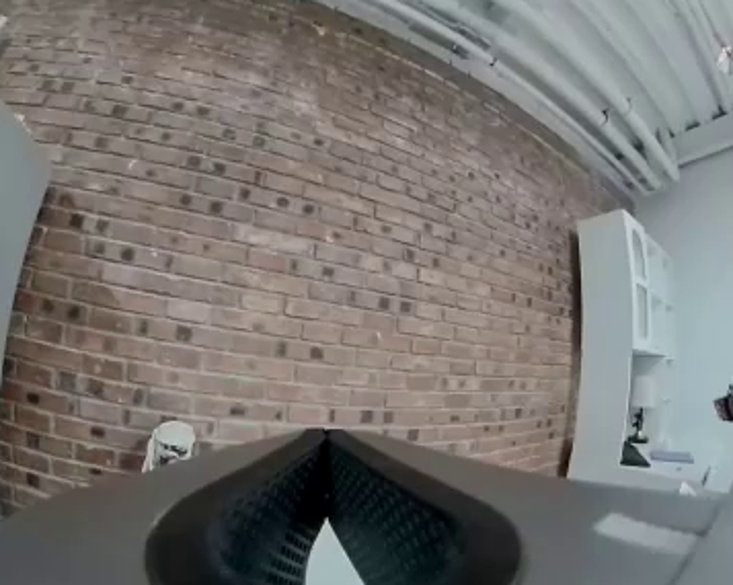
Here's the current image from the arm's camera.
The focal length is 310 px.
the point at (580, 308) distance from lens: 1.47 metres.
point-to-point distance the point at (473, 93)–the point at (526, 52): 0.31 metres.
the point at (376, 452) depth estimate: 0.09 metres.
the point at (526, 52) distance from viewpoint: 1.12 metres.
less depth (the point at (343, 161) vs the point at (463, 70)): The point at (343, 161).
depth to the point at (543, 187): 1.44 metres.
